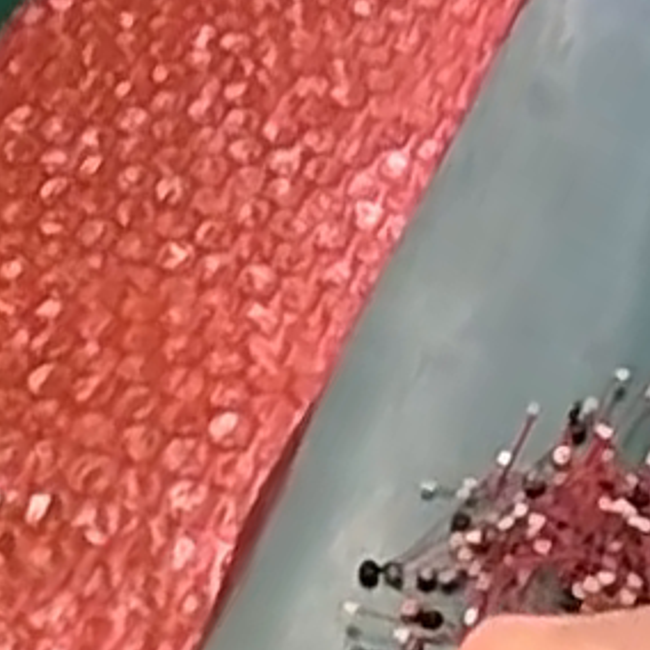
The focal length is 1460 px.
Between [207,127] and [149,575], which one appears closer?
[149,575]

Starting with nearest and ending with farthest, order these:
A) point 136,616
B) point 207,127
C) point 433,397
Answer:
point 136,616 → point 433,397 → point 207,127

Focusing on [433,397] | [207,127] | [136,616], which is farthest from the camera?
[207,127]

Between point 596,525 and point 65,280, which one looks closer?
point 596,525

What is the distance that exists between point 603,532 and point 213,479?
0.086 meters

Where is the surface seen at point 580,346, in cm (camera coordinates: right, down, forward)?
(6.3, 0.5, 35.5)

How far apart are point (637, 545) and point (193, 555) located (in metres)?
0.095

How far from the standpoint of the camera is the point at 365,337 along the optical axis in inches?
14.31

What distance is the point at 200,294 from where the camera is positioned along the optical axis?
37.1 centimetres

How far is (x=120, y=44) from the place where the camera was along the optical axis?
17.08 inches

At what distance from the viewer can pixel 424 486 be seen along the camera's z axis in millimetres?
335

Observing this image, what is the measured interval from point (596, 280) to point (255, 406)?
0.313ft

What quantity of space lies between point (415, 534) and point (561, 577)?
0.036 metres

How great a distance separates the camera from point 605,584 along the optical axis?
304 mm

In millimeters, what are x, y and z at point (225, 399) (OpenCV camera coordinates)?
(-23, 17, 343)

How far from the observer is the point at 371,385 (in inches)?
14.00

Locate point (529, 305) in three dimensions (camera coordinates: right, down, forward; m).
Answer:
(0.052, -0.005, 0.368)

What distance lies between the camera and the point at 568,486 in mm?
328

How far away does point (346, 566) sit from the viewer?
1.059 feet

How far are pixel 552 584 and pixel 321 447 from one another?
0.066 metres

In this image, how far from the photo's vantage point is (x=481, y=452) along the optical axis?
1.108ft

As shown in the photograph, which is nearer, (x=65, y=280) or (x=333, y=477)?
(x=333, y=477)

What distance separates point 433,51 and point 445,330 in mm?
104
